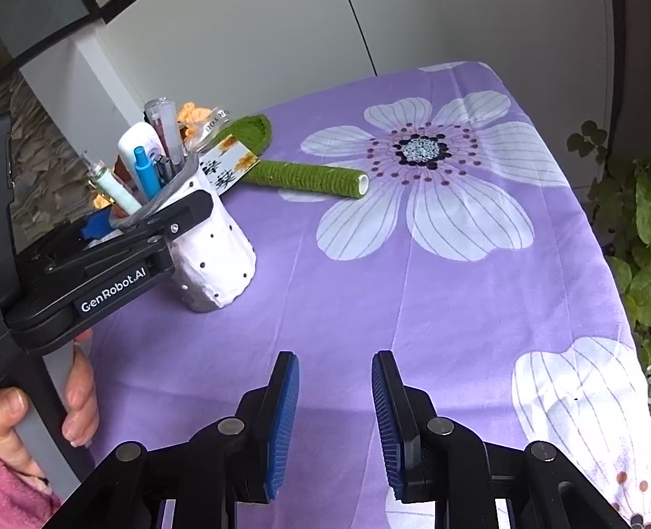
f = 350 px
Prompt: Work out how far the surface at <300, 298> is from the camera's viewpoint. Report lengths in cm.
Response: 22.6 cm

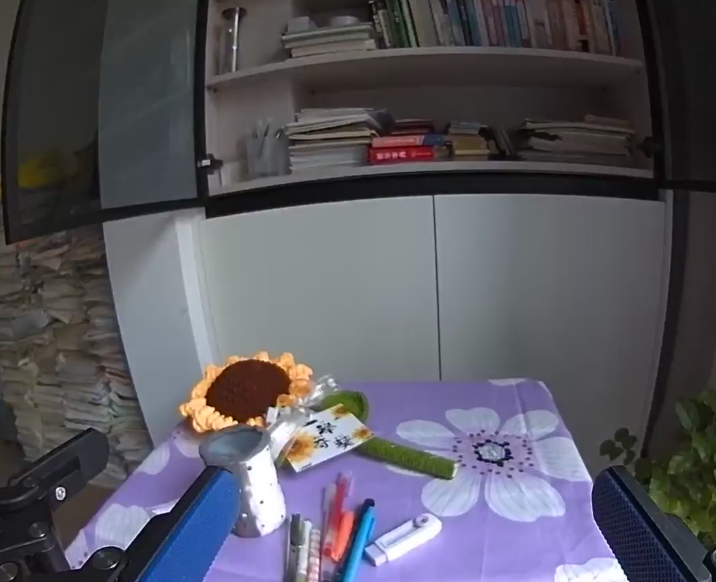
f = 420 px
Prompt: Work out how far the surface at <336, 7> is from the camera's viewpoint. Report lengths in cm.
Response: 99.6 cm

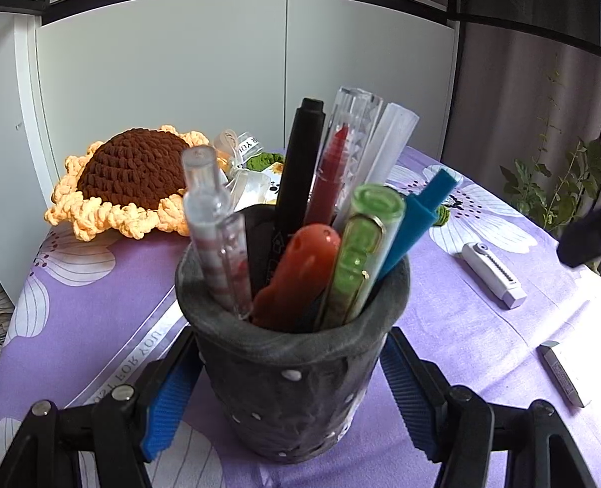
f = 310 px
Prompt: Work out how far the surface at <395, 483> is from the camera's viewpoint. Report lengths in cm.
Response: 10.8 cm

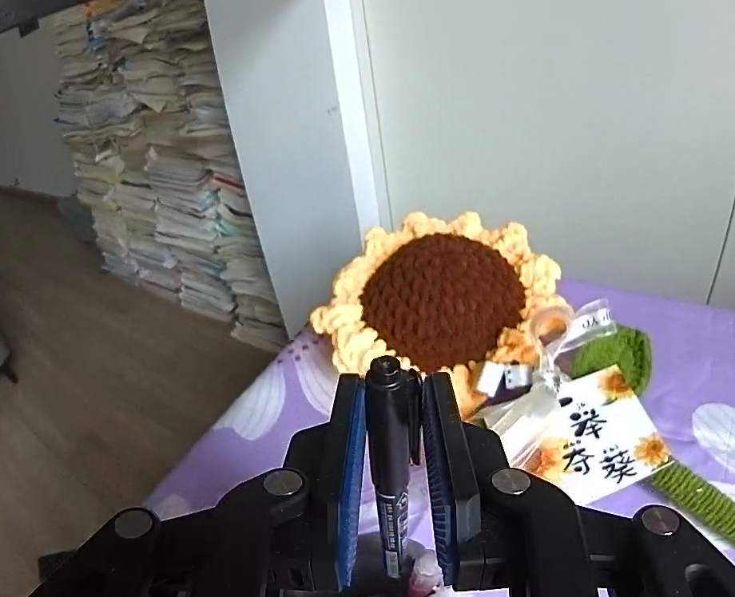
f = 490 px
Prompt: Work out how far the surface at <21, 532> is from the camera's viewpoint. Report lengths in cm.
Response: 81.5 cm

